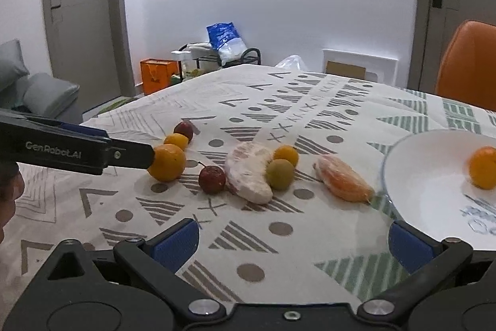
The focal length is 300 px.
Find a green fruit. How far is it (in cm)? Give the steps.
Location: (280, 172)
Opposite edges: (278, 190), (281, 159)
Span in the image = √((281 − 278)² + (190 − 159)²) = 31 px
Actual span ≈ 2.7 cm
Depth = focal length × actual span / span in the image = 300 × 2.7 / 31 = 26.1 cm
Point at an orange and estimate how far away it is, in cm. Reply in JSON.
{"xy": [488, 162], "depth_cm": 23.5}
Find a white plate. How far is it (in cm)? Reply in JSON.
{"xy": [426, 184], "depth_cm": 25.2}
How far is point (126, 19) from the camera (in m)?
2.235
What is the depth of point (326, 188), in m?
0.263
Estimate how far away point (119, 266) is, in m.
0.074
